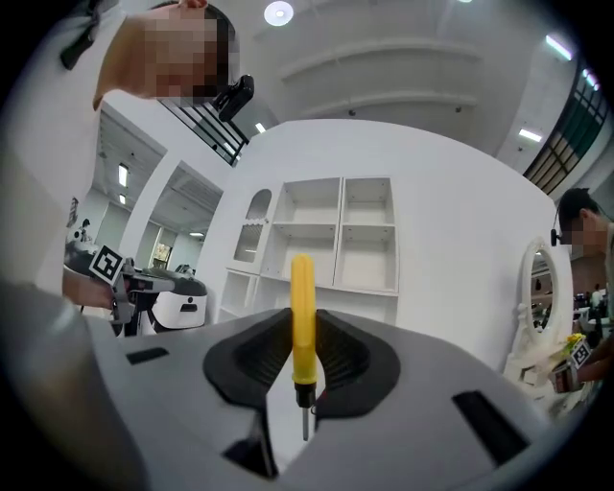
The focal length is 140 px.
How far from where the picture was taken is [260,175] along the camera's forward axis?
163.7 cm

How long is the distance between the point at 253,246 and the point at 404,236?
93.0 cm

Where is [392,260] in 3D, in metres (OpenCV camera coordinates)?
(0.414, 0.091, 0.635)

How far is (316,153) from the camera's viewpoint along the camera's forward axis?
1.369m

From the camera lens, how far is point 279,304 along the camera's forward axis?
3.232 ft

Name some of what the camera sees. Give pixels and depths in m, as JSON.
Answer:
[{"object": "screwdriver", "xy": [302, 307], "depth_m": 0.106}]

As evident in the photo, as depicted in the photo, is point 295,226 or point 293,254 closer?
point 295,226

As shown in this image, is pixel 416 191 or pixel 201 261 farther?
pixel 201 261

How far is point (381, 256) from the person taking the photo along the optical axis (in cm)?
82.4

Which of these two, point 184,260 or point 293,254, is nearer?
point 293,254

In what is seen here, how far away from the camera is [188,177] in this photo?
1.778 m

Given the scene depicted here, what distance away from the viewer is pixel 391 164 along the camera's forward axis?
3.261ft

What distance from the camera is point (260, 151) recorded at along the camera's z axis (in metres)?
1.930

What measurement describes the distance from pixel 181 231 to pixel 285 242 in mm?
6910

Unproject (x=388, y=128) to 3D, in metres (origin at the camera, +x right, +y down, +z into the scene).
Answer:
(0.842, -1.172, 1.159)

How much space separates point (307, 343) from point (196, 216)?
4.928 m

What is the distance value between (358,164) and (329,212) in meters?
0.529

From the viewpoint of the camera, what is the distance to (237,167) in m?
2.094
